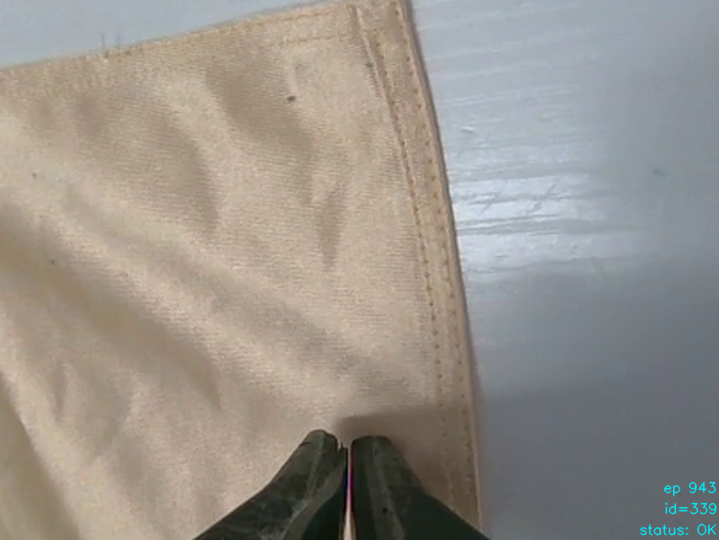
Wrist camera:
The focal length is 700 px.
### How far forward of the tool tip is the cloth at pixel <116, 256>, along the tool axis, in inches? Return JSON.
{"answer_in": 1.8}

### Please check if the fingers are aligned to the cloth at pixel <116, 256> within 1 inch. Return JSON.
{"answer": false}

